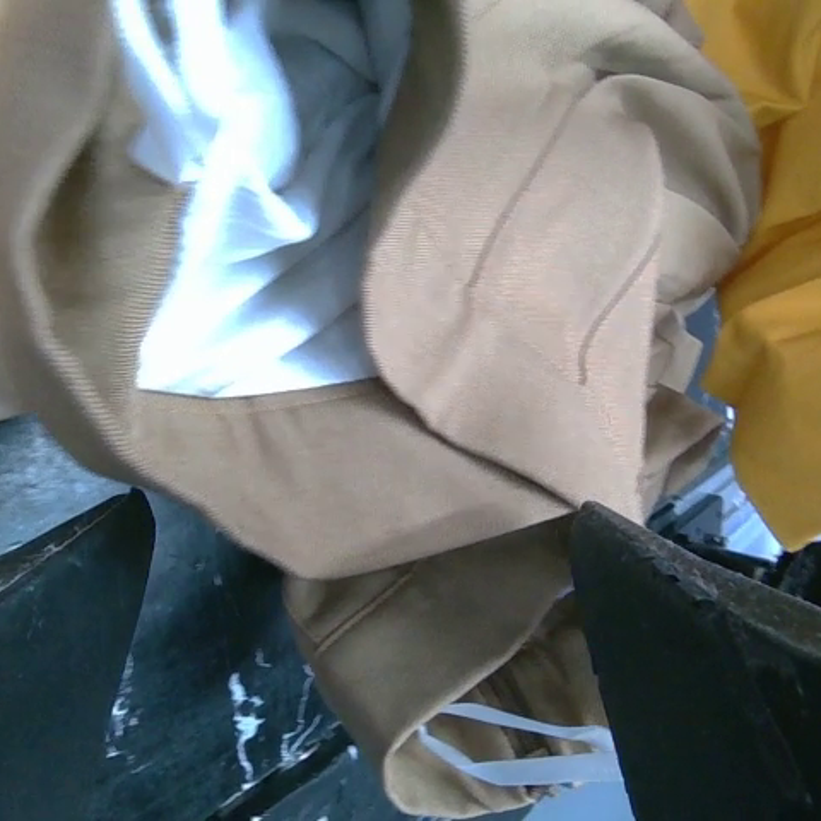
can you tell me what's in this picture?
a close-up of rumpled tan fabric with white material inside it, some yellow-orange fabric at the right, and two dark gripper fingers at the lower edges over a scuffed dark surface.
side-to-side offset of the point at pixel (476, 310) from fingertips
In cm, please.
2.9cm to the right
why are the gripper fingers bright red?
they're not red, they're black
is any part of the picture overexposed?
yes, the white area near the top
Compute the distance along the gripper's forward axis from the finger tips to the point at pixel (476, 310). In cm, please.
5.3cm
